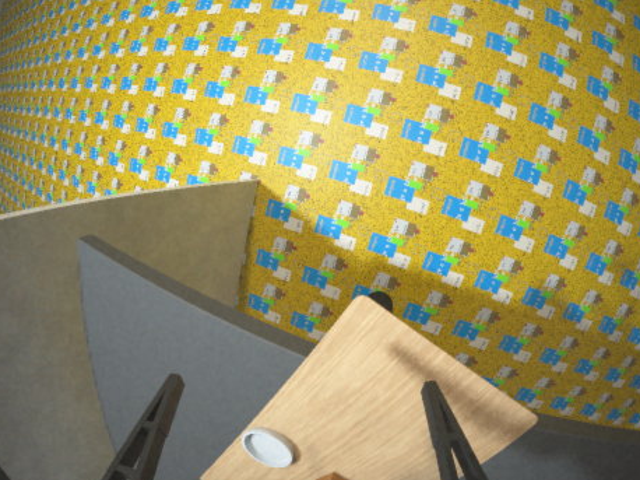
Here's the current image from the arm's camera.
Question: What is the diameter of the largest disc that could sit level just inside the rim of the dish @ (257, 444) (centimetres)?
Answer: 5.3

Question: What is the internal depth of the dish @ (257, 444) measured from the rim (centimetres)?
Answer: 0.8

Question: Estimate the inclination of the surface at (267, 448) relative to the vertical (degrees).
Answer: 90

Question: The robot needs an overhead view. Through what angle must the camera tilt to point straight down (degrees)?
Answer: 21

